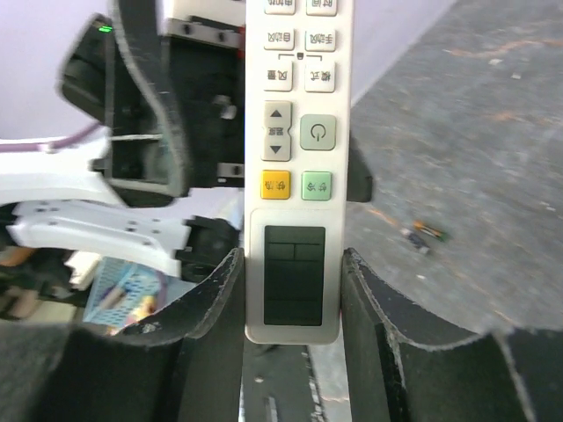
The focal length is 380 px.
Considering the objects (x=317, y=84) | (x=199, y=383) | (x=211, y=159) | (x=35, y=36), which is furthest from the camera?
(x=35, y=36)

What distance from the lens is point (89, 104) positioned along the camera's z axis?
0.958ft

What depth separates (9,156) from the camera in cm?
38.0

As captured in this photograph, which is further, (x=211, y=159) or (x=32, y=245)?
(x=32, y=245)

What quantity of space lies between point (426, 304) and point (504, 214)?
0.11 m

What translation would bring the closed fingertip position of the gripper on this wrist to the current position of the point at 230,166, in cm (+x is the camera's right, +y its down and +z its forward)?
(-3.6, -4.4, 8.4)

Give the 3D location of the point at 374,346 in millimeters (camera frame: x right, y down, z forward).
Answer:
(18, 26, 73)

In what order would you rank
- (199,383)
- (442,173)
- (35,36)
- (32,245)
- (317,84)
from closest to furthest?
(199,383), (317,84), (442,173), (32,245), (35,36)

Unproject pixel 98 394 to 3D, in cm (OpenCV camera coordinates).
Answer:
(-1.9, 1.9, 4.1)

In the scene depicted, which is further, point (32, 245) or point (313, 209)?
point (32, 245)

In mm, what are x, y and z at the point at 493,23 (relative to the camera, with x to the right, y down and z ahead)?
(282, -251, 491)

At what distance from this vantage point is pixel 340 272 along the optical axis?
5.11 inches

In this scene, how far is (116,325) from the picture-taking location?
852 mm

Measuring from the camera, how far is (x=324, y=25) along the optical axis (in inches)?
4.99

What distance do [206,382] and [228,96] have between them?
7.72 inches

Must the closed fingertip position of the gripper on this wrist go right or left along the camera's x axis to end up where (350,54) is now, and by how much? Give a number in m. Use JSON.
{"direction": "right", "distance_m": 0.018}

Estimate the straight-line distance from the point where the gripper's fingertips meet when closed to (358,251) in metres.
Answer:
0.33

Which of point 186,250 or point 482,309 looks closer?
point 482,309

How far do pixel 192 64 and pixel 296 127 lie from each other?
0.12 metres

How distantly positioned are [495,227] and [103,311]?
79.4cm

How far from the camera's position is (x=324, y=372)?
414 mm

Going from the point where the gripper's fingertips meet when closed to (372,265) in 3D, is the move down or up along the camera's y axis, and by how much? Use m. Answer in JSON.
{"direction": "down", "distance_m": 0.046}

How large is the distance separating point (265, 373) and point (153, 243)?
212 millimetres

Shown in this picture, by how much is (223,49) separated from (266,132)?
12.5cm

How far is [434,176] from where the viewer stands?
43.7 centimetres

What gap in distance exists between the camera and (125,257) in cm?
47.9

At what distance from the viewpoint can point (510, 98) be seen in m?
0.41
